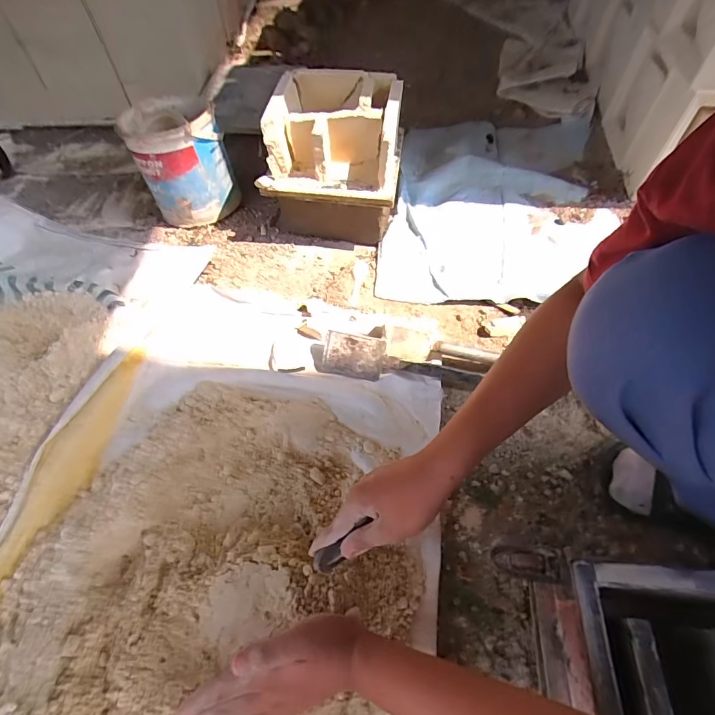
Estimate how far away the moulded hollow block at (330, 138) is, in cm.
73.2
